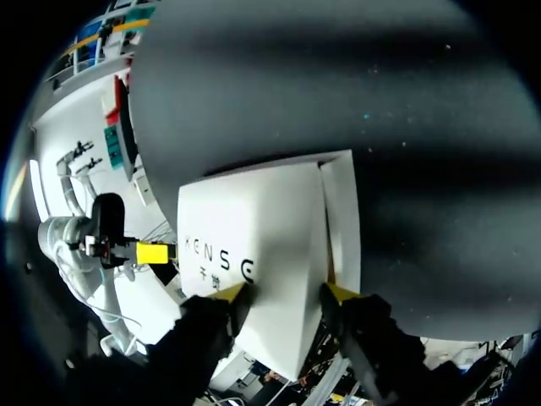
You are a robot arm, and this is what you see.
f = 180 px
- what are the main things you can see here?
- a white package with lettering, black grippers with yellow tips, white robot arms, a grey surface
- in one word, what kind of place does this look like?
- lab
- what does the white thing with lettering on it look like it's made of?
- paper or thin cardboard
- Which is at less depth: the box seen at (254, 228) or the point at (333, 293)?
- the point at (333, 293)
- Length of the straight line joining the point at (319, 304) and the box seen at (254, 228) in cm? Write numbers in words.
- seven centimetres
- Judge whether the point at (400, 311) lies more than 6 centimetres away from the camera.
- yep
